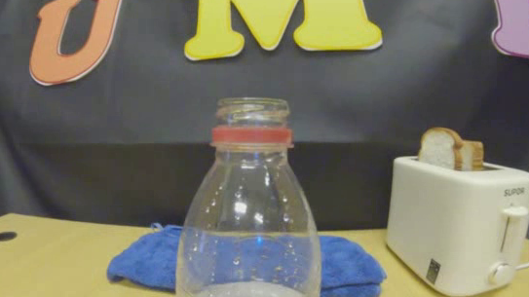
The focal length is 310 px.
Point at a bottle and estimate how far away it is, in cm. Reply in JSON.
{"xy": [249, 245], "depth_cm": 10.4}
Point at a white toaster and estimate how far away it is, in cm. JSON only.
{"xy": [457, 226], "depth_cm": 26.9}
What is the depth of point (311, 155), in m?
0.503
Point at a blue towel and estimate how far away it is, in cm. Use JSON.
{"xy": [145, 265], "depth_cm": 34.4}
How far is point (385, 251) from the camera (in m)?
0.431
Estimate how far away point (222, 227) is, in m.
0.107
